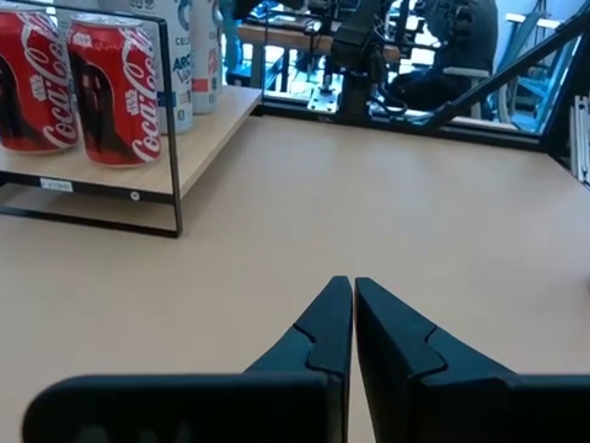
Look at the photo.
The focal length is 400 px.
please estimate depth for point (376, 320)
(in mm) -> 78
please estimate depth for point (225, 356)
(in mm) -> 264
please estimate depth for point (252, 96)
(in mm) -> 659
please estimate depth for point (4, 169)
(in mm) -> 356
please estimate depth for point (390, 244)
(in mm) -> 400
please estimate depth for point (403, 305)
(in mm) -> 84
